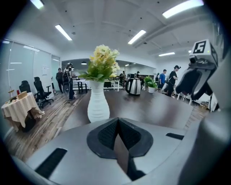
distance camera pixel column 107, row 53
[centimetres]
around 14.3 cm
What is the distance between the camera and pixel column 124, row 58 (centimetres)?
around 336.2 cm
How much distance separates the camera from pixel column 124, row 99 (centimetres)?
around 52.9 cm
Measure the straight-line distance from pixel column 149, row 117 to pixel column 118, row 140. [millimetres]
around 219 mm
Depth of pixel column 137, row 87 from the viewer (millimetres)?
around 634 mm
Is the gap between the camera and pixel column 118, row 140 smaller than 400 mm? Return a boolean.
true
